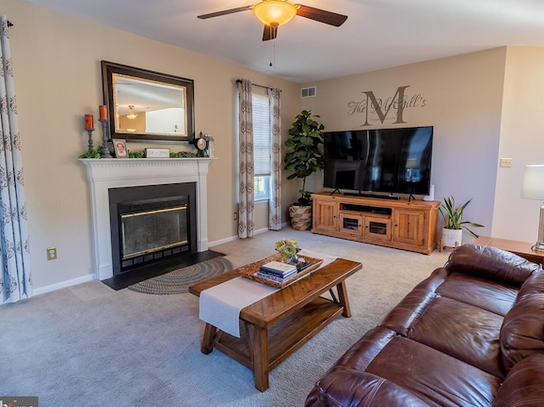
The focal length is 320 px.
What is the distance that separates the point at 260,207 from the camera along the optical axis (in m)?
5.42

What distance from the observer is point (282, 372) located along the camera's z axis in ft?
6.52

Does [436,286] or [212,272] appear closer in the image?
[436,286]

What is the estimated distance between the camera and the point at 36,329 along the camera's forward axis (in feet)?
7.93

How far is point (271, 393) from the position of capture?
1815mm

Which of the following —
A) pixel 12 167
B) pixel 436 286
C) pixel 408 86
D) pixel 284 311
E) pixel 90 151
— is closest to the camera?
pixel 284 311

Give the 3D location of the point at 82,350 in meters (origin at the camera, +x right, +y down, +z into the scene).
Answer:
(-1.29, 1.00, 2.18)

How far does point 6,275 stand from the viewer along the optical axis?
9.05ft

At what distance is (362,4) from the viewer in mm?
2747

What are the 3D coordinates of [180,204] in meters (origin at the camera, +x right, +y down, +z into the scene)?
(-1.19, 0.01, 4.09)

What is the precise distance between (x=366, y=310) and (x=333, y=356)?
2.46 feet

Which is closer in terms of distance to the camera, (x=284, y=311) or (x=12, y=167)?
(x=284, y=311)

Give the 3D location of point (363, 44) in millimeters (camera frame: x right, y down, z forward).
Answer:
(1098, -1908, 3786)

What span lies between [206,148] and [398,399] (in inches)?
150

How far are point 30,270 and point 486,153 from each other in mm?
5298

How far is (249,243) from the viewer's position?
4.75 metres

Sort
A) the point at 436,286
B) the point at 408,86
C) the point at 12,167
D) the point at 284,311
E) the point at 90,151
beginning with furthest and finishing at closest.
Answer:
the point at 408,86, the point at 90,151, the point at 12,167, the point at 436,286, the point at 284,311

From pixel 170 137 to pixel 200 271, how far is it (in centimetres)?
168

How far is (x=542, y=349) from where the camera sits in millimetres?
1193

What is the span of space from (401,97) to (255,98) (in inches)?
88.0

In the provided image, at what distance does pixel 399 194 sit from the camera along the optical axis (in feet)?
16.0

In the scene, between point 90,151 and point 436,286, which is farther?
point 90,151

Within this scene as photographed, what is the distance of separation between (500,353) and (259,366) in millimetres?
1164
